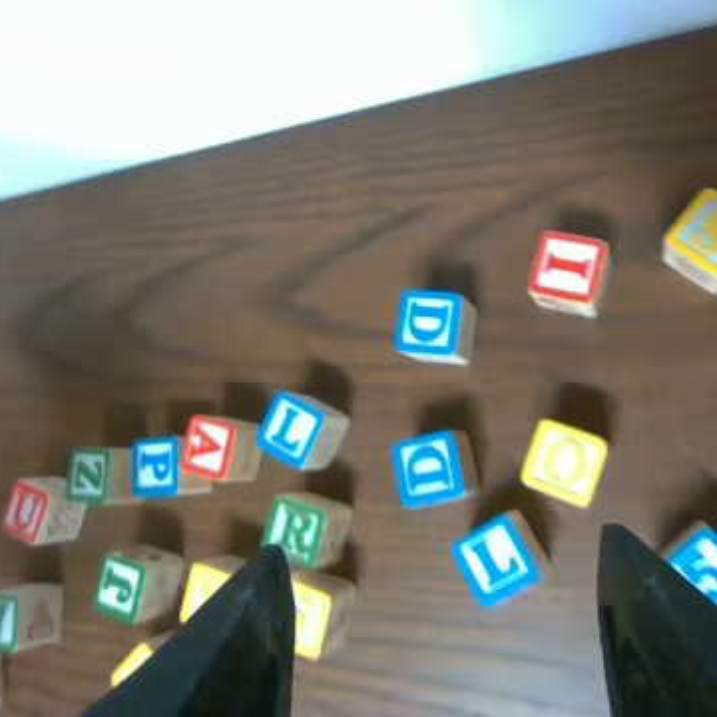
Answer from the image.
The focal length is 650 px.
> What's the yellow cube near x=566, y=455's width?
3 centimetres
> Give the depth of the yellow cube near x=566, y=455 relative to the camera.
28 centimetres
